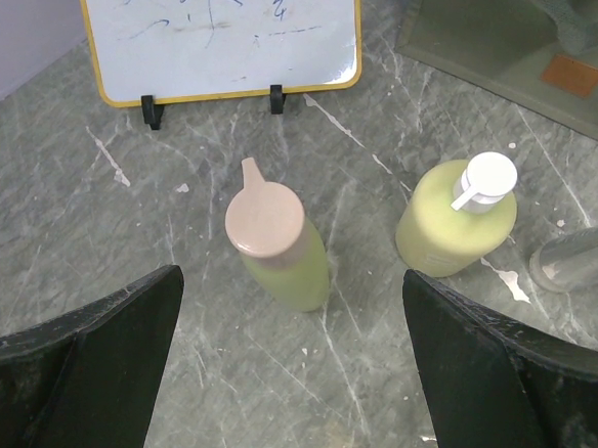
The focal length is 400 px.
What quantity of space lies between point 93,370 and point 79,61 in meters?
0.555

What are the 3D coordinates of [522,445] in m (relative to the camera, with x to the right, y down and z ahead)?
(0.041, 0.040, 0.072)

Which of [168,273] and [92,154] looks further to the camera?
[92,154]

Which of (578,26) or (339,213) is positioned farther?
(339,213)

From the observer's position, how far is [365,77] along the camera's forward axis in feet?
1.557

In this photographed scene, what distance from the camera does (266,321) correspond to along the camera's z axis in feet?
1.309

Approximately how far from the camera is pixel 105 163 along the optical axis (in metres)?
0.470

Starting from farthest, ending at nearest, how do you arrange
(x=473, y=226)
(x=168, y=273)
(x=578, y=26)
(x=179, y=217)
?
(x=179, y=217) → (x=578, y=26) → (x=473, y=226) → (x=168, y=273)

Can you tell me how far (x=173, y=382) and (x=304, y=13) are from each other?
0.403m

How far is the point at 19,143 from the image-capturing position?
0.489m

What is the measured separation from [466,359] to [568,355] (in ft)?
0.078

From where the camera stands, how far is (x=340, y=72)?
442 mm

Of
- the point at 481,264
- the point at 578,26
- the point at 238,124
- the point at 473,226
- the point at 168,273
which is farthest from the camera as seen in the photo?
the point at 238,124

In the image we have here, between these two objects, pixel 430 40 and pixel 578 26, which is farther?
pixel 430 40

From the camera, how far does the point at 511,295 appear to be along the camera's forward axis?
387 mm

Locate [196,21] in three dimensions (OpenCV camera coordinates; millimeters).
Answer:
(-112, -219, 433)

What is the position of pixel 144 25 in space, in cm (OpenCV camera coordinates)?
(-16.8, -21.8, 43.5)

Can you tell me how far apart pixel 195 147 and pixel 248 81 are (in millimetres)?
97

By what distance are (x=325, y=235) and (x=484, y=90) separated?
0.816ft

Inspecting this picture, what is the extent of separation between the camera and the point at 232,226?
0.240 metres

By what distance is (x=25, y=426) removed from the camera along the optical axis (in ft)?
0.210

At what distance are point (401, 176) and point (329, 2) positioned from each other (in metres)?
0.199

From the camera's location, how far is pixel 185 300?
413 mm
